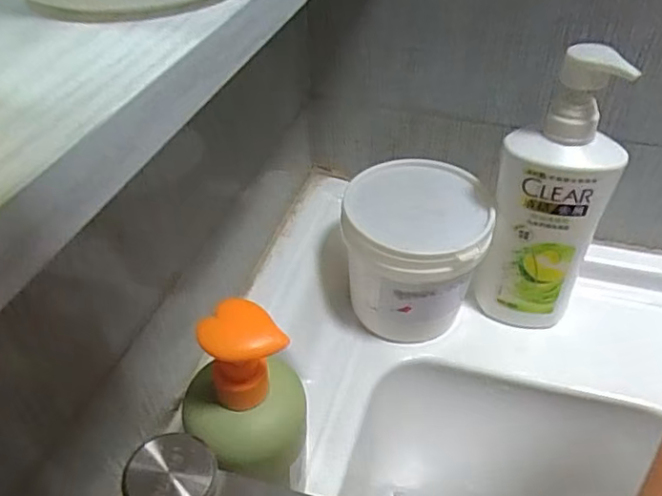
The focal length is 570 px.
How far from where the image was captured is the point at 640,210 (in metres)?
0.542

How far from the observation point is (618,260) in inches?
22.12

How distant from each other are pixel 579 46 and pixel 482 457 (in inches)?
13.91

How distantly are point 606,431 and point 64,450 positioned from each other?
0.421 metres

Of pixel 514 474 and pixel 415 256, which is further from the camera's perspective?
pixel 514 474

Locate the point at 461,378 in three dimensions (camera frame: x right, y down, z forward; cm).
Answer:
(11.7, 11.7, 51.2)

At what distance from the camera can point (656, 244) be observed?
1.841 feet

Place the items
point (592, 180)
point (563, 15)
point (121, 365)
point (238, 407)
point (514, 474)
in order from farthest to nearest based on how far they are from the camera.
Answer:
point (514, 474) > point (563, 15) > point (592, 180) > point (121, 365) > point (238, 407)

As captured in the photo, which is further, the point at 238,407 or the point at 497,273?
the point at 497,273

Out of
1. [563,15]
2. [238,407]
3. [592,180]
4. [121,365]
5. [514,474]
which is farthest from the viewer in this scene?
[514,474]

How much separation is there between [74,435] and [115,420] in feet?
0.120

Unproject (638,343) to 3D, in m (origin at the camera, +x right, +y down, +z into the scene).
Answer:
(0.278, 0.087, 0.516)

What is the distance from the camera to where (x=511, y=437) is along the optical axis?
0.511 metres

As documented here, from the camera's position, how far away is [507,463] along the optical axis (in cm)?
51.2

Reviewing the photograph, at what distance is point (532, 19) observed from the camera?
47.1 centimetres

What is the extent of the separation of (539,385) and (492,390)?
4.0 centimetres

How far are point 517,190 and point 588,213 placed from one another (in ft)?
0.181

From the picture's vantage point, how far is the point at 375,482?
0.533 metres

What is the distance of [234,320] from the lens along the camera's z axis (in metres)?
0.292

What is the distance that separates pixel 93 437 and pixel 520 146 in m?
0.348

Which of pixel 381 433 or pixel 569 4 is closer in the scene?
pixel 569 4

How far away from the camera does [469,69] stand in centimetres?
50.5

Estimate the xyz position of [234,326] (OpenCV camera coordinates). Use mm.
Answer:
(-49, 40, 289)
